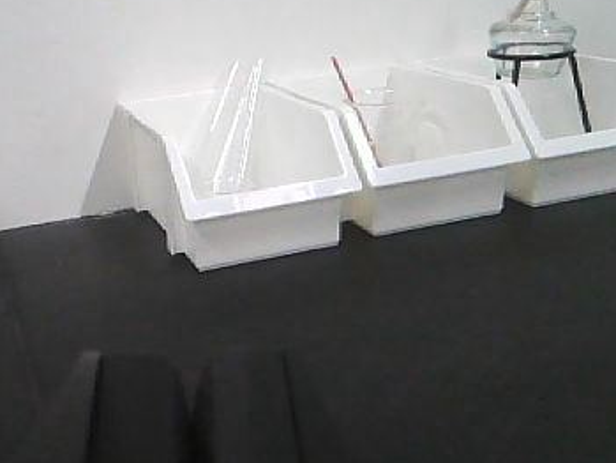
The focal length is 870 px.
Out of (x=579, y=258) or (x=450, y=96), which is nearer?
(x=579, y=258)

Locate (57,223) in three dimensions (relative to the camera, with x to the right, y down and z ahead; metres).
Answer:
(-0.249, -0.007, 0.846)

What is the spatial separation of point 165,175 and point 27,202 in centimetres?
20.0

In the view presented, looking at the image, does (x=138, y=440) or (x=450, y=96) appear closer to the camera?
(x=138, y=440)

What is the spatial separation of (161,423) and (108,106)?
78.7cm

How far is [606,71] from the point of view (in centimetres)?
89.4

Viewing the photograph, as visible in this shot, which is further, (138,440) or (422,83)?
(422,83)

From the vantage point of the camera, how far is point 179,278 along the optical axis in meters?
0.698

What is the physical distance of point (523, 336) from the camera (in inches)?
23.01

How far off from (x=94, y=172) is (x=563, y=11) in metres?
0.569

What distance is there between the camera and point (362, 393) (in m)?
0.523

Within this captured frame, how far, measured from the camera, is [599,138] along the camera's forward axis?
2.653 feet

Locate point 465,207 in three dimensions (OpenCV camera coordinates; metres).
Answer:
(0.137, -0.022, 0.798)

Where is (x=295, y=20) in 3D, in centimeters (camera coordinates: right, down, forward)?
(-1.2, -22.1, 90.7)

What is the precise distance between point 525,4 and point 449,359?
433 mm

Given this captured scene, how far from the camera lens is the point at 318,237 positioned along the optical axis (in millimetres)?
744

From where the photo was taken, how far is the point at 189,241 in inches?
27.75

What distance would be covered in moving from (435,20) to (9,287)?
21.66 inches

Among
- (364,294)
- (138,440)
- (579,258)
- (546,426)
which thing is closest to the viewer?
(138,440)

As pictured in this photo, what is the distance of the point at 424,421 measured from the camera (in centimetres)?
49.3

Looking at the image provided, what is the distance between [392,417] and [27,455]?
16.57 inches

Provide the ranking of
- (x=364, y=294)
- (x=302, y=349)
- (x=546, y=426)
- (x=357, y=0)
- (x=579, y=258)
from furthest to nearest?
(x=357, y=0), (x=579, y=258), (x=364, y=294), (x=302, y=349), (x=546, y=426)

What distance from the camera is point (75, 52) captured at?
820 millimetres
